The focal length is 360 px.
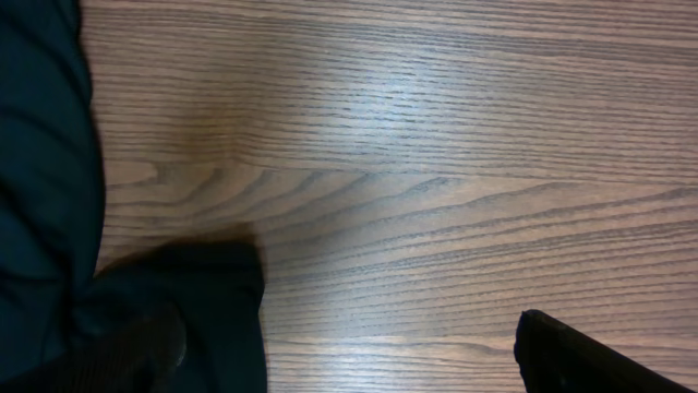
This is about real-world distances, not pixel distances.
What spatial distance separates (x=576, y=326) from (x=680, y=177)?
0.133m

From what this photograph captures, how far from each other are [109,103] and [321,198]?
139 mm

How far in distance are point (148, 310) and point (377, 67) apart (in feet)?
0.689

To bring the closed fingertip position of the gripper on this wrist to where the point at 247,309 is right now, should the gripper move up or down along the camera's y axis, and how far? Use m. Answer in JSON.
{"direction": "down", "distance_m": 0.040}

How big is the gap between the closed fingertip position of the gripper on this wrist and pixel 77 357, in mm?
58

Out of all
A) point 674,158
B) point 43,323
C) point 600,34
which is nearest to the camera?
point 43,323

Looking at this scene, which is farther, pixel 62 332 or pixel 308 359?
pixel 308 359

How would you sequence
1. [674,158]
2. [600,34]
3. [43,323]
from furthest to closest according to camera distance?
[674,158] > [600,34] > [43,323]

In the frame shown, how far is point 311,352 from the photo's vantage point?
0.257m

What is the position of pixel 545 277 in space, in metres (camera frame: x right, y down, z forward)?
(0.145, 0.060, 0.262)

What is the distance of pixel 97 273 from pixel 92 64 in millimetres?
130

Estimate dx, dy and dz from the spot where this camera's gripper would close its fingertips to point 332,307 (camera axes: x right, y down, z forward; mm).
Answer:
(-12, 44, 155)

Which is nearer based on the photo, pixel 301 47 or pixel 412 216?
pixel 301 47

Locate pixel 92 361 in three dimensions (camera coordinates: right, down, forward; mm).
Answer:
(-47, 30, 64)

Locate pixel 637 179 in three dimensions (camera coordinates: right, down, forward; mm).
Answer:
(206, -13, 252)

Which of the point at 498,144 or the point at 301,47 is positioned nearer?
the point at 301,47

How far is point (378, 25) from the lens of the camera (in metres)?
0.215

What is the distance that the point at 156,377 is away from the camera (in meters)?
0.084

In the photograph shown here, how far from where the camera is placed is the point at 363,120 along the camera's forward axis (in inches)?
8.90

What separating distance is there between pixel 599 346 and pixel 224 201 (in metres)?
0.207

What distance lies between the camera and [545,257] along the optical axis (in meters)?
0.258

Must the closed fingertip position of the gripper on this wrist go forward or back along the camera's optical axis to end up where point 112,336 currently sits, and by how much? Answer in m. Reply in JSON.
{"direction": "back", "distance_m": 0.024}

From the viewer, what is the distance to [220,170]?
224 mm

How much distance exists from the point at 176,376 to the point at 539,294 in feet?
0.856

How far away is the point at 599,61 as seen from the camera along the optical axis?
232 mm

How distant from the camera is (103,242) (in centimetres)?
22.6

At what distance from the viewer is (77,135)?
0.203 meters
